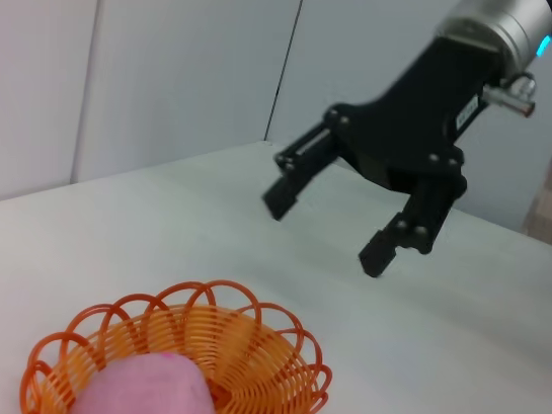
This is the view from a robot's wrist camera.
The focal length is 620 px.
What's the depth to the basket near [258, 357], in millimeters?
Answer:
355 millimeters
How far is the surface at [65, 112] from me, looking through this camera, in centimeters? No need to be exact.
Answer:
53 centimeters
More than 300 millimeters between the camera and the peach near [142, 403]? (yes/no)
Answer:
No
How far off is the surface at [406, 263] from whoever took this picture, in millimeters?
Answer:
596 millimeters
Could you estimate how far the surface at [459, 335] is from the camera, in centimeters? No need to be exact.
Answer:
49 centimeters
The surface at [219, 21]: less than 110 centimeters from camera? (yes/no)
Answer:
Yes
